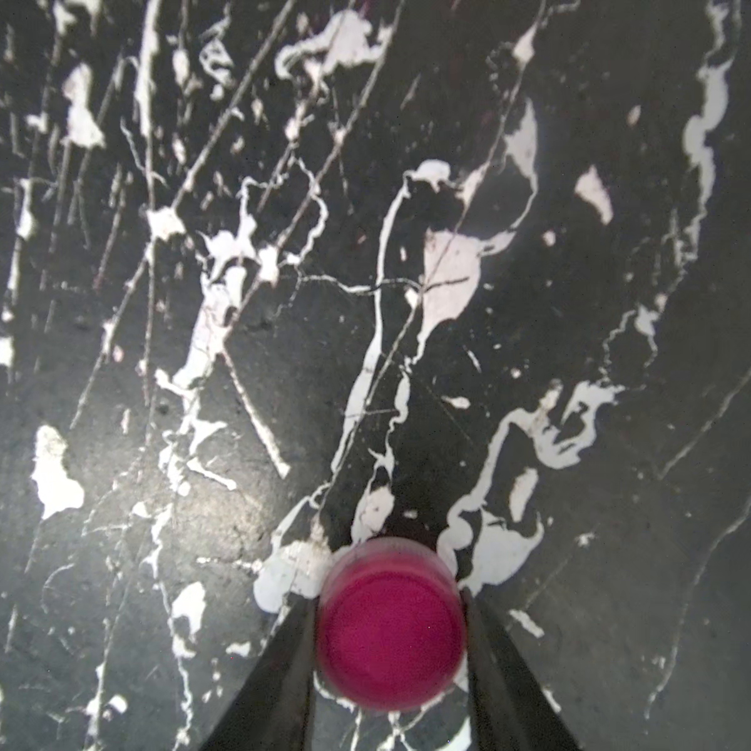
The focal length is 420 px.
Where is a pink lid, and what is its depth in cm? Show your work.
Location: (391, 614)
Opposite edges: (318, 624), (464, 624)
Apparent span = 464 - 318 = 146 px
Real span ≈ 3.0 cm
Distance = focal length * real span / apparent span = 420 * 3.0 / 146 = 8.6 cm
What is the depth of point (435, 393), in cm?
9.4
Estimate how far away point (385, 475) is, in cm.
9.7
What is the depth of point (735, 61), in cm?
8.8
